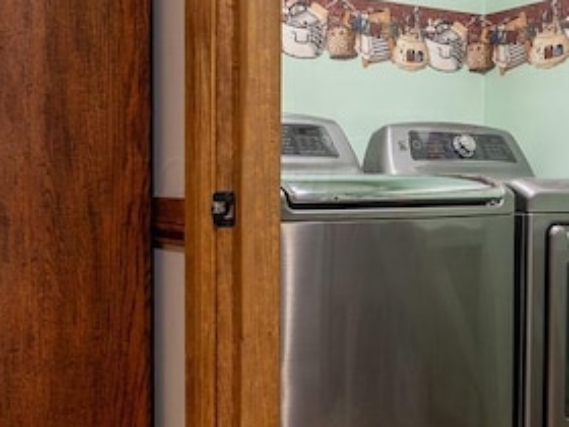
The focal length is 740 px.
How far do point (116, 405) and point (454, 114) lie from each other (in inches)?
81.4

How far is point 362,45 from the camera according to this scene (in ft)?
8.68

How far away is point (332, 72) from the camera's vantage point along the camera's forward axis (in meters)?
2.59

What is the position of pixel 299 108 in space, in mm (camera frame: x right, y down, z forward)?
(51, -366, 2548)

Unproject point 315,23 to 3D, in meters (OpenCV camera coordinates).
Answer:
(0.11, -0.66, 2.53)

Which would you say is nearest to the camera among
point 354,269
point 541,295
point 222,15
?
point 222,15

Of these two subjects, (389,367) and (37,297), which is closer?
(37,297)

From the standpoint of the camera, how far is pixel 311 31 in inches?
99.4

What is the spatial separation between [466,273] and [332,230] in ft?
1.41

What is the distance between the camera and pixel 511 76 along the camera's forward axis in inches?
115

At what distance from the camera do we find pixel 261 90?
3.50 feet

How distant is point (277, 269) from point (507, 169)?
1778 millimetres

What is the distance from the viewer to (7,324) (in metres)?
1.12

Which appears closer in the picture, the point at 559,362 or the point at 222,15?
the point at 222,15

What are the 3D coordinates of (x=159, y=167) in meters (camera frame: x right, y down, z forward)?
(-0.21, -0.08, 1.23)

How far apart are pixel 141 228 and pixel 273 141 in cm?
30

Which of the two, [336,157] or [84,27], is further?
[336,157]

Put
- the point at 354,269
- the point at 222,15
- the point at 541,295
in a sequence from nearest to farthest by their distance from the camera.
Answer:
the point at 222,15 < the point at 354,269 < the point at 541,295

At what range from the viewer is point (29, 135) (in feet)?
3.69

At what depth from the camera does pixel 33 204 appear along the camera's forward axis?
1133 millimetres

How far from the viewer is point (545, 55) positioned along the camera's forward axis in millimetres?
2788

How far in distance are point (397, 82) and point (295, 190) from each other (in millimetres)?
1344

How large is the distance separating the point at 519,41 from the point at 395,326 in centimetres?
164
